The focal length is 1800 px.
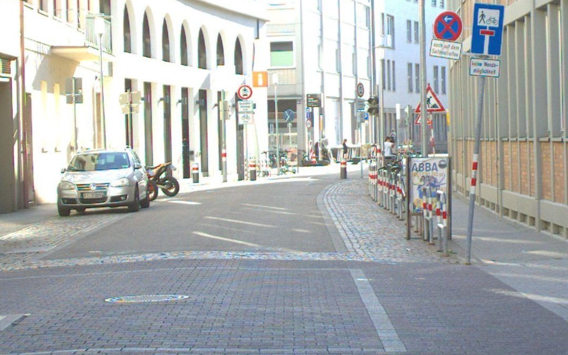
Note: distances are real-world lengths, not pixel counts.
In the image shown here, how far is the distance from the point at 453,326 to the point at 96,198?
2543cm

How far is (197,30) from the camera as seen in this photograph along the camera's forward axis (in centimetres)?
7641

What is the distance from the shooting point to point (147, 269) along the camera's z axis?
21.5 metres

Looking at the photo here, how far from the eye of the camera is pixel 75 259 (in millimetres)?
24203

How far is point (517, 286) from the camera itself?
18.9 m

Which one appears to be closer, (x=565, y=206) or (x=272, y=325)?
(x=272, y=325)

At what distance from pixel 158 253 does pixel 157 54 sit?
4413cm

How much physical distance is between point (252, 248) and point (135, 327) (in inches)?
410

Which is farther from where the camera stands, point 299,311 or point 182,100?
point 182,100

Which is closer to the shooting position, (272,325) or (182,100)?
(272,325)

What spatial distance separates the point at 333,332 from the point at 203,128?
2580 inches

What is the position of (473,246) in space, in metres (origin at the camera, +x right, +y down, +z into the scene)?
(2.72, 0.99, 25.85)

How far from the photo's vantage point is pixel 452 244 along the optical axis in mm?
26224

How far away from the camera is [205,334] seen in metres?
13.9

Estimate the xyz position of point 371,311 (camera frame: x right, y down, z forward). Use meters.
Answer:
(0.77, 1.17, 15.76)

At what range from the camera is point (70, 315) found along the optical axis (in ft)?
51.0

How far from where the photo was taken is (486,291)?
18340 mm

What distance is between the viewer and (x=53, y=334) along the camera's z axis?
46.4 ft

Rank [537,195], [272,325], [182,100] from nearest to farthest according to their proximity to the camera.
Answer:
[272,325]
[537,195]
[182,100]

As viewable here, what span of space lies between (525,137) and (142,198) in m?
11.1

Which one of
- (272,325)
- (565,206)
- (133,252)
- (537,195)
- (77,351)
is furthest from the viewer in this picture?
(537,195)

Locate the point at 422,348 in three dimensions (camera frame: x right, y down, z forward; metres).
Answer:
(1.01, 1.24, 13.12)

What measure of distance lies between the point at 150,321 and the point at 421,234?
14358 millimetres
